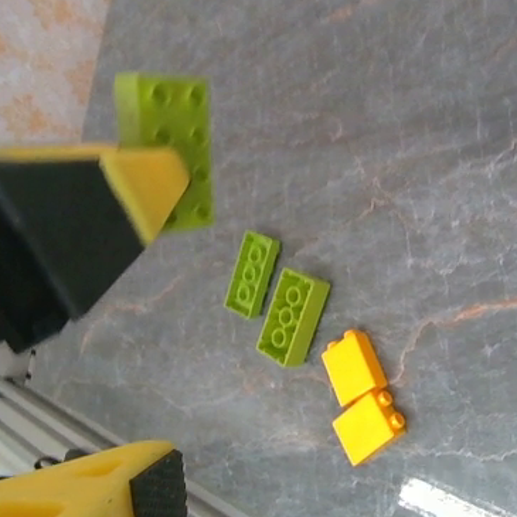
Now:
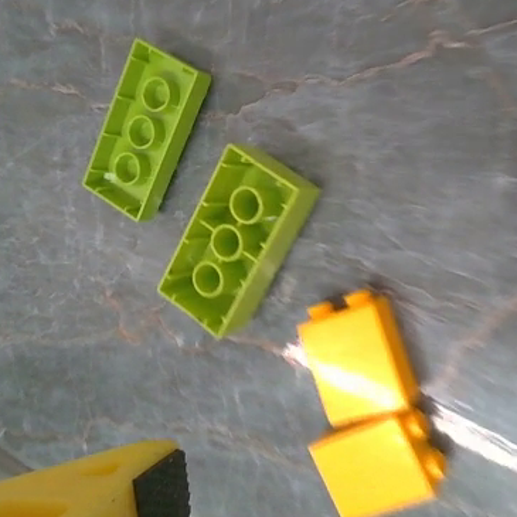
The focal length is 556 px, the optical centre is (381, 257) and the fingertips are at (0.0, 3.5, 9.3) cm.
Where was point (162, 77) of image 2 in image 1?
[258, 246]
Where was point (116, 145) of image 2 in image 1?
[239, 283]
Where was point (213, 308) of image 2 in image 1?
[281, 352]
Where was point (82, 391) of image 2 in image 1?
[225, 429]
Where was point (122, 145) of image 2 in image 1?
[242, 282]
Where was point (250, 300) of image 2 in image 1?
[299, 345]
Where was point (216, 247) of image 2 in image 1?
[281, 320]
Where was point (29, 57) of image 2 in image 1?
[202, 252]
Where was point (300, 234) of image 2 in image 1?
[324, 310]
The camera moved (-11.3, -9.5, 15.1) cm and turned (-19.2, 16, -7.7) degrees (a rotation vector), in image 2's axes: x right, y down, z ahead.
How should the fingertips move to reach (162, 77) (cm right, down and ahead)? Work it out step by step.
Same point in image 1: (258, 246)
Lens distortion: small
With the camera's turn undone = (258, 246) rotated by (19.2, -16, 7.7) degrees = (78, 5)
Disparity in x = 78 − 162 = -84 px
Pixels from centre = 78 − 381 = -303 px
Depth = (focal length × move right − pixels from centre × move ahead) ÷ disparity = (556 × (-11.3) − (-303) × 15.1) ÷ (-84) = (-6282.8 − (-4575.3)) ÷ (-84) = -1707.5 ÷ (-84) = 20.3 cm
Right of the camera = (x − centre x) × depth ÷ focal length = (162 − 381) × 20.3 ÷ 556 = -8.0 cm
Down from the camera = (y − centre y) × depth ÷ focal length = (77 − 257) × 20.3 ÷ 556 = -6.6 cm
Offset = (right, down, depth) − fingertips = (-8.0, -6.6, 20.3) − (0.0, 3.5, 9.3) = (-8.0, -10.1, 11.0) cm
Would the fingertips close on that exact spot? no
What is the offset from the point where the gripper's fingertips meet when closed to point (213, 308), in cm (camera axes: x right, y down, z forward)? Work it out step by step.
Same point in image 1: (281, 352)
Lens distortion: small
With the camera's turn undone = (281, 352) rotated by (19.2, -16, 7.7) degrees = (106, 136)
Disparity in y = 136 − 308 = -172 px
Pixels from centre = 136 − 257 = -121 px
Depth = (focal length × move down − pixels from centre × move ahead) ÷ disparity = (556 × (-9.5) − (-121) × 15.1) ÷ (-172) = (-5282 − (-1827.1)) ÷ (-172) = -3454.9 ÷ (-172) = 20.1 cm
Right of the camera = (x − centre x) × depth ÷ focal length = (213 − 381) × 20.1 ÷ 556 = -6.1 cm
Down from the camera = (y − centre y) × depth ÷ focal length = (308 − 257) × 20.1 ÷ 556 = 1.8 cm
Offset = (right, down, depth) − fingertips = (-6.1, 1.8, 20.1) − (0.0, 3.5, 9.3) = (-6.1, -1.7, 10.8) cm
Would the fingertips close on that exact spot? no
